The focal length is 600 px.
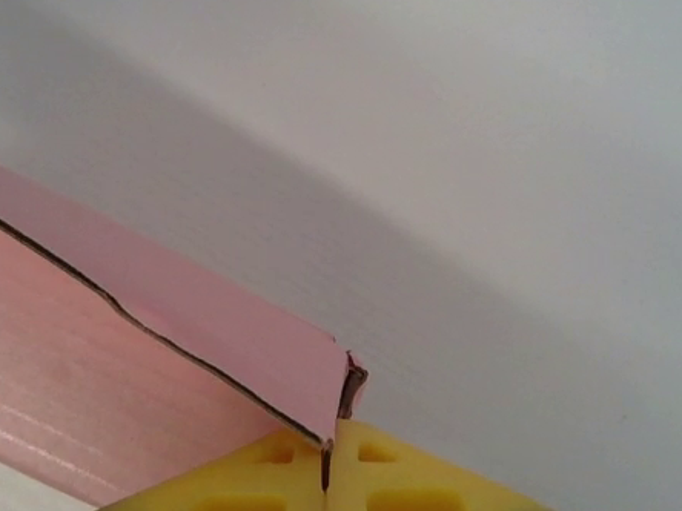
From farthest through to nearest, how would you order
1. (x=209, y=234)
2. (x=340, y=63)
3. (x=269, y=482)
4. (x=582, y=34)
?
1. (x=582, y=34)
2. (x=340, y=63)
3. (x=209, y=234)
4. (x=269, y=482)

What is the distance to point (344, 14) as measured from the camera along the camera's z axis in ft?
0.88

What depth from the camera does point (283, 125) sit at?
24.2 centimetres

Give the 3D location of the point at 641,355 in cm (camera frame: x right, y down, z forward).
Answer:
(11.6, 3.8, 23.8)

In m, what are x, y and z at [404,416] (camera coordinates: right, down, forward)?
(0.022, 0.055, 0.211)

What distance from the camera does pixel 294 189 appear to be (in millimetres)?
233

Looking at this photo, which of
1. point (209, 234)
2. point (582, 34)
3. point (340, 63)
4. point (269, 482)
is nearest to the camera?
point (269, 482)

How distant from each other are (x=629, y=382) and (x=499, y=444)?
0.193ft

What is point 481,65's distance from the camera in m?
0.27

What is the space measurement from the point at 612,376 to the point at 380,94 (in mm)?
146

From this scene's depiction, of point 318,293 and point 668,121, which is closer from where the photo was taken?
point 318,293

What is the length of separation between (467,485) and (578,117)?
0.24m

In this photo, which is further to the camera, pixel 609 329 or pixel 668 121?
pixel 668 121

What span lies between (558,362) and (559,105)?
119mm

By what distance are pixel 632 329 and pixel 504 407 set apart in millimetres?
65

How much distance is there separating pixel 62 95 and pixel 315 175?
0.342ft

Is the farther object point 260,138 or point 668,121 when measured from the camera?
point 668,121

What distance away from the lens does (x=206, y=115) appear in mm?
236

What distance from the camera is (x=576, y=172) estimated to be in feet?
0.86

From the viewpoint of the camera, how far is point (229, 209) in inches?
8.84

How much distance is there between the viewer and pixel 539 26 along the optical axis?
0.29m

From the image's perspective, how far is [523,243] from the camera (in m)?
0.24

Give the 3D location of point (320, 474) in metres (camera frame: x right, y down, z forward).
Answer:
(-0.003, 0.027, 0.076)
